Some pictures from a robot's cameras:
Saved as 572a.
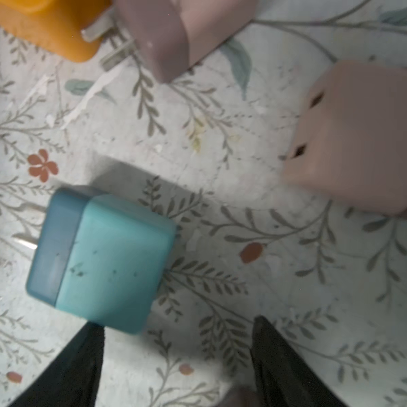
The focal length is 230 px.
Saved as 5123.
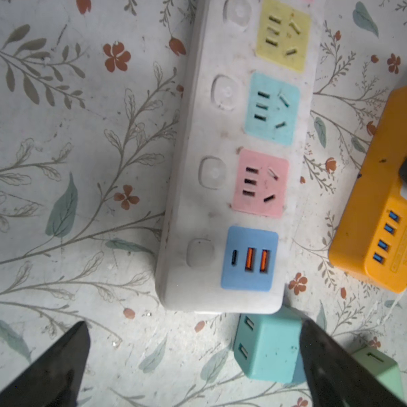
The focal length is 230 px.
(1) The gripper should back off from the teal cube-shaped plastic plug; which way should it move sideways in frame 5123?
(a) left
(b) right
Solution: a
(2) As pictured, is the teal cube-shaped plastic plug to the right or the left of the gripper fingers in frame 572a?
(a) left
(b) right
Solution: a
